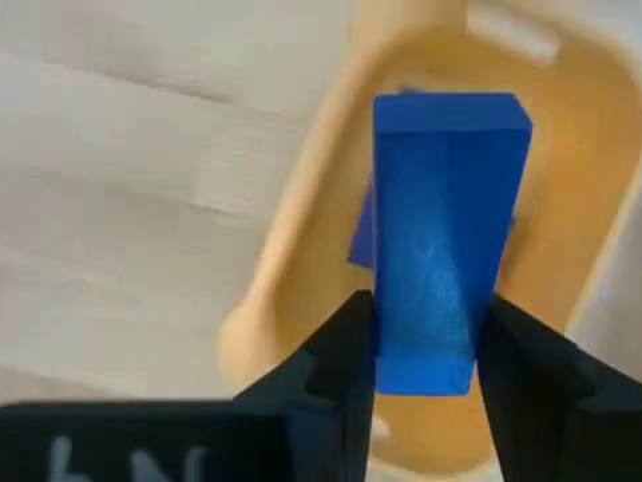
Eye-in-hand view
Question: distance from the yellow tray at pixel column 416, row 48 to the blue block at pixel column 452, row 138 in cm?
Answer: My estimate is 14.9 cm.

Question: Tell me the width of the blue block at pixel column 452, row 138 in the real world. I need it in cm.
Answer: Probably around 2.3 cm.

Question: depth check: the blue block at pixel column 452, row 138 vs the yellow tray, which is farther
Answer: The yellow tray is the more distant one.

